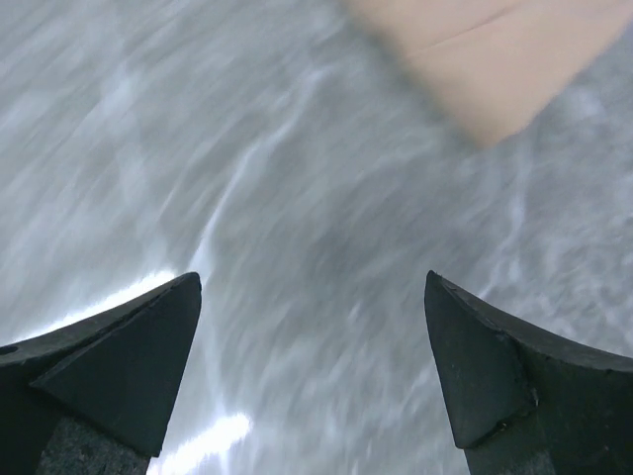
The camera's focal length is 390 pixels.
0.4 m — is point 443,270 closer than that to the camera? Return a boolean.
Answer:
true
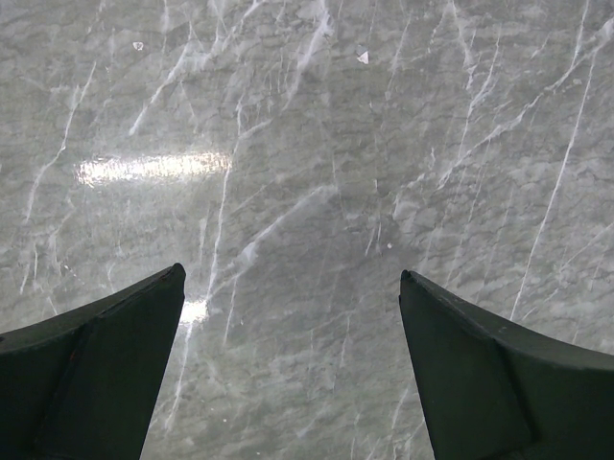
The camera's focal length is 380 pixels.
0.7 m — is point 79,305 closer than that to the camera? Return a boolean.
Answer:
true
